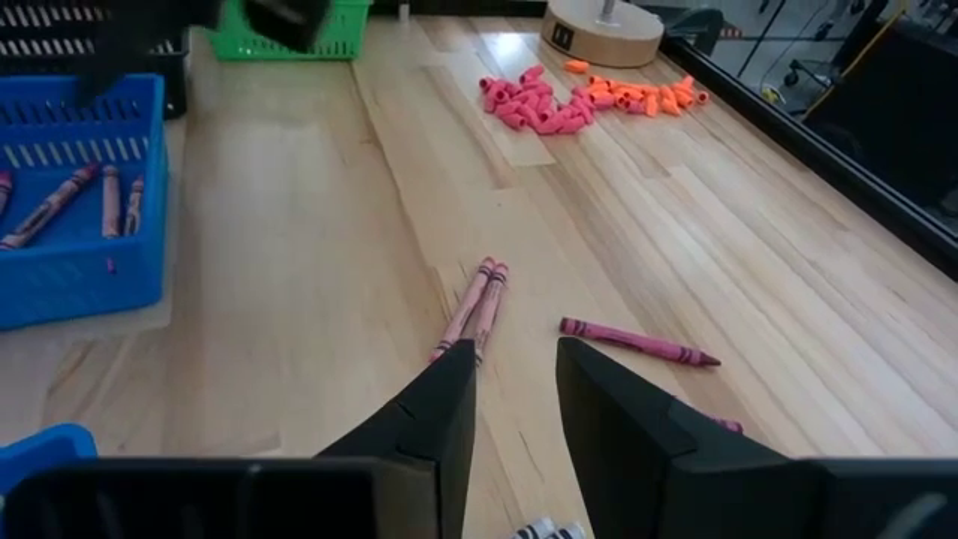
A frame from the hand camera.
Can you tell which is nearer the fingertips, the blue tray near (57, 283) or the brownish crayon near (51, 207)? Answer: the blue tray
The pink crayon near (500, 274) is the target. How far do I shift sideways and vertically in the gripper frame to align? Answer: right 0.003 m, then down 0.049 m
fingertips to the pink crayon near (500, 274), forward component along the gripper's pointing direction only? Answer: ~0.178 m
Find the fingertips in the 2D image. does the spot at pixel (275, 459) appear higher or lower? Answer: lower
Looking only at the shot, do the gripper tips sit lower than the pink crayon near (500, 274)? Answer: yes
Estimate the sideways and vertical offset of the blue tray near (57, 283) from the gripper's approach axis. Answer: left 0.196 m, then down 0.023 m
